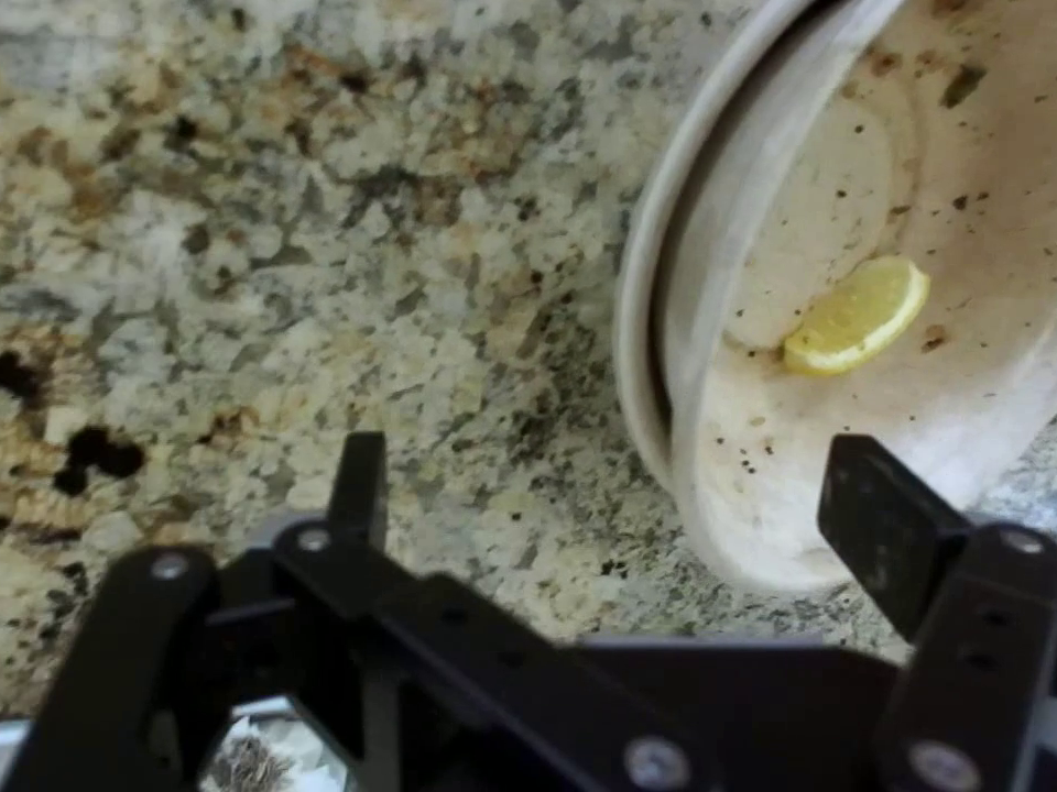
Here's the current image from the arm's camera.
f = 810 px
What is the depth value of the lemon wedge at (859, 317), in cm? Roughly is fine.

28

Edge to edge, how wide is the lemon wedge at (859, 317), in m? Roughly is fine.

0.03

